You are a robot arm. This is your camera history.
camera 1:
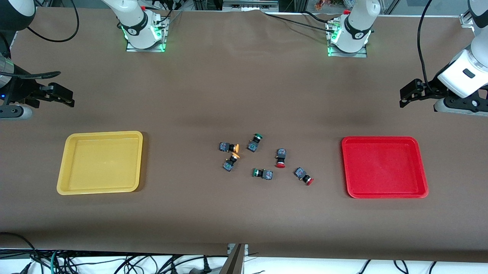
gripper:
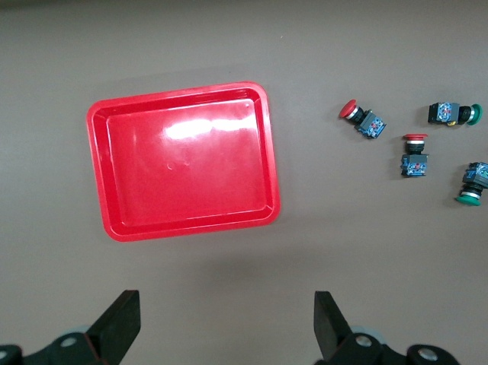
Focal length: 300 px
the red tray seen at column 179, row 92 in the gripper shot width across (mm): 331
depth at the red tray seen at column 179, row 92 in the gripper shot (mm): 527
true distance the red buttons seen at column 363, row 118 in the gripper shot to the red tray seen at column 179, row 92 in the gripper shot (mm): 335
